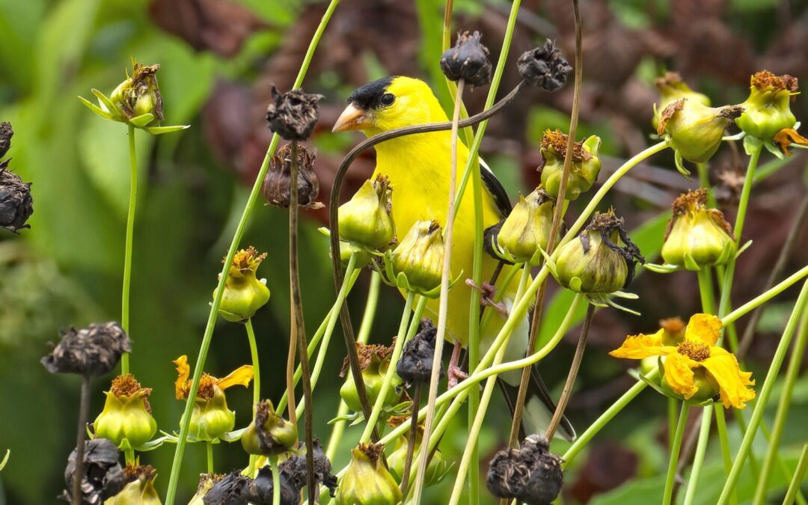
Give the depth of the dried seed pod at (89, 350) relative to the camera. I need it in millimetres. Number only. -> 410
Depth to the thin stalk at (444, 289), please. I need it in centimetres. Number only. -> 45.4
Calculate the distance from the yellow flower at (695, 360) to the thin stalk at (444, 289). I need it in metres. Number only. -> 0.085
